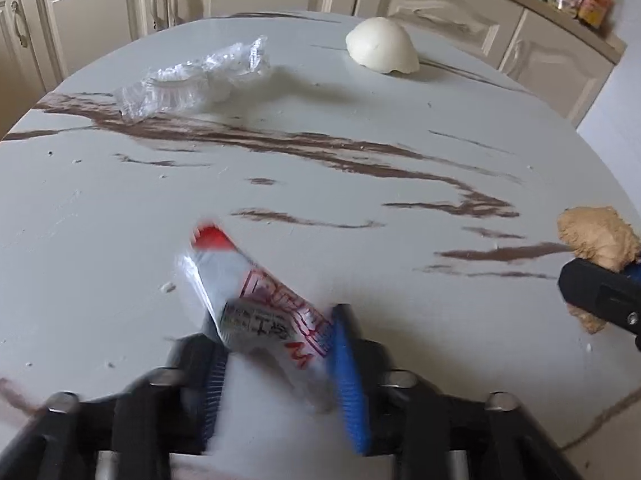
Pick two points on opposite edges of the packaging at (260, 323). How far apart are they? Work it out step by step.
Real size ~ 2.6 cm
Opposite edges: (237, 351), (289, 289)
Apparent size = sqrt((289 - 237)**2 + (351 - 289)**2) = 81 px
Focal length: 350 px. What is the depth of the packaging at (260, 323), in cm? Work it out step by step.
Depth = focal length * real size / apparent size = 350 * 2.6 / 81 = 11.2 cm
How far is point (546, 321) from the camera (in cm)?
13.5
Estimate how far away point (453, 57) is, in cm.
31.1
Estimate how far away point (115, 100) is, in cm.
20.5
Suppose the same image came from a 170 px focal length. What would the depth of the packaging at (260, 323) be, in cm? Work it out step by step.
Depth = focal length * real size / apparent size = 170 * 2.6 / 81 = 5.5 cm
